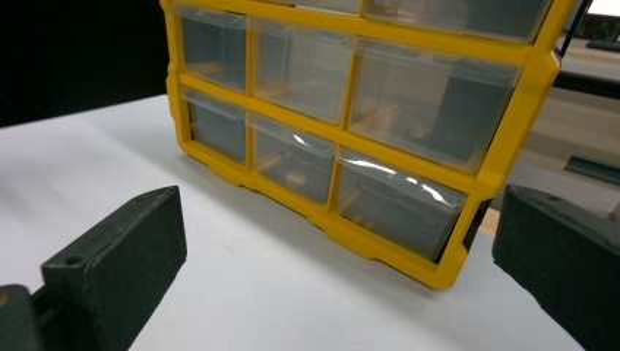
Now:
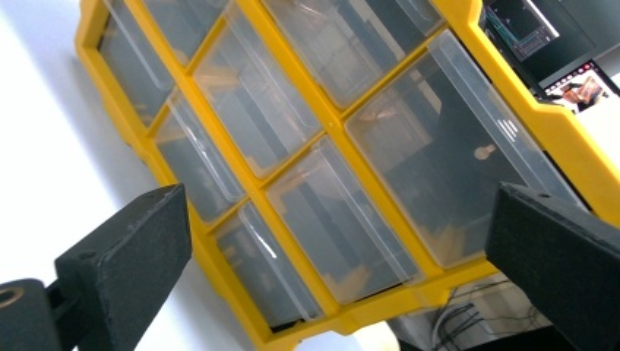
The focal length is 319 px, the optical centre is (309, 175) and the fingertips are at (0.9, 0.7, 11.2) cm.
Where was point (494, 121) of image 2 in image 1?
out of view
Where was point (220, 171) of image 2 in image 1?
[308, 142]
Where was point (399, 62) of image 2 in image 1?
out of view
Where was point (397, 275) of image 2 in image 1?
[494, 86]
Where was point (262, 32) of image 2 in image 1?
[280, 15]
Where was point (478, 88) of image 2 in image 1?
out of view
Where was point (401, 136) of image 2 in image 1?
out of view
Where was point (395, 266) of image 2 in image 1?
[491, 80]
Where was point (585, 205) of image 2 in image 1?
out of view
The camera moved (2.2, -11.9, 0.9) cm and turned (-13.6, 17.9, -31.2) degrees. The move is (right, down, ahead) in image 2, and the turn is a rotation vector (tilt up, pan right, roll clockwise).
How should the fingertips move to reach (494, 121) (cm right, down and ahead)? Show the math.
Match in image 1: out of view, so can't triangulate
Depth by eye ~ 15.4 cm
Right of the camera = (x - centre x) * depth / focal length = (494 - 309) * 15.4 / 319 = 8.9 cm
Down from the camera = (y - centre y) * depth / focal length = (121 - 175) * 15.4 / 319 = -2.6 cm
From the fingertips = (right, down, depth) - fingertips = (8.9, -2.6, 15.4) - (0.9, 0.7, 11.2) = (8.0, -3.3, 4.2) cm
Between the fingers? no
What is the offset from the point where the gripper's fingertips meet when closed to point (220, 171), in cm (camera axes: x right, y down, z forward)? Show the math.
Match in image 1: (308, 142)
Lens distortion: small
Without the rotation = (308, 142) rotated by (13.6, -17.9, 31.2) degrees = (248, 39)
Shift in y = 39 - 171 = -132 px
Pixels from centre = 39 - 175 = -136 px
Depth = (focal length * move down - pixels from centre * move ahead) / shift = (319 * (-11.9) - (-136) * 0.9) / (-132) = (-3796.1 - (-122.4)) / (-132) = -3673.7 / (-132) = 27.8 cm
Right of the camera = (x - centre x) * depth / focal length = (220 - 309) * 27.8 / 319 = -7.8 cm
Down from the camera = (y - centre y) * depth / focal length = (171 - 175) * 27.8 / 319 = -0.3 cm
From the fingertips = (right, down, depth) - fingertips = (-7.8, -0.3, 27.8) - (0.9, 0.7, 11.2) = (-8.7, -1.0, 16.6) cm
Between the fingers? no
